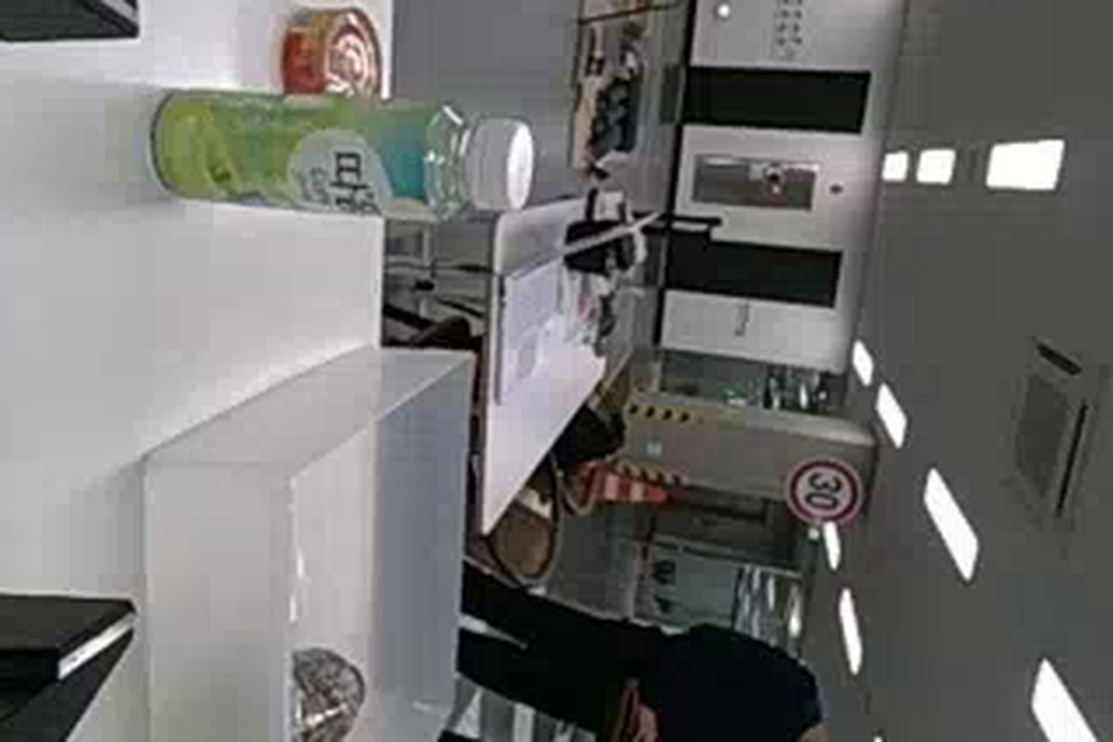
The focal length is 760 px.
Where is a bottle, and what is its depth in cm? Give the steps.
Position in the image: (393, 159)
Edges: (337, 213), (348, 98)
Size in pixels = √((348 - 337)² + (213 - 98)²) = 116 px
True size ≈ 5.1 cm
Depth = focal length · true size / size in pixels = 760 · 5.1 / 116 = 33.4 cm
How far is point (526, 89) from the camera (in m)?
3.928
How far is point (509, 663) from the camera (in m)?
2.249
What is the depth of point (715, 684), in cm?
205.7
